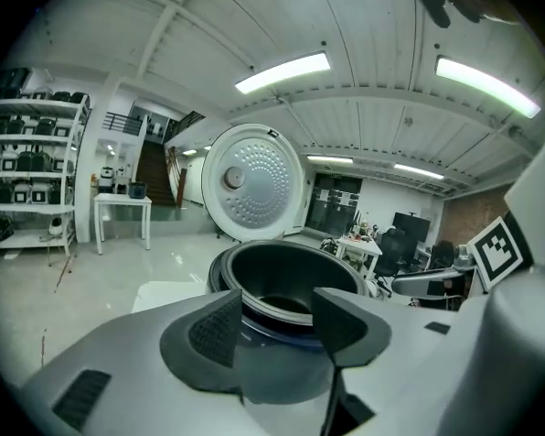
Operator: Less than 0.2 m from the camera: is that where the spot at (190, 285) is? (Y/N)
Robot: N.
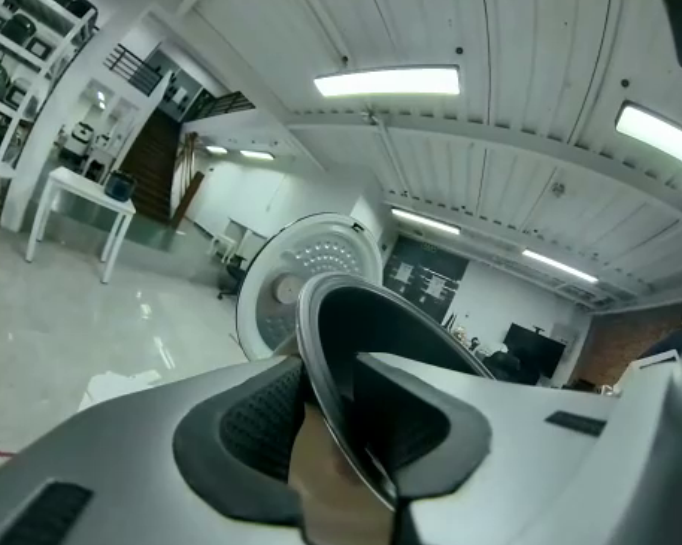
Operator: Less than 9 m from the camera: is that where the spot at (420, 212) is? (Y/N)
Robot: Y.
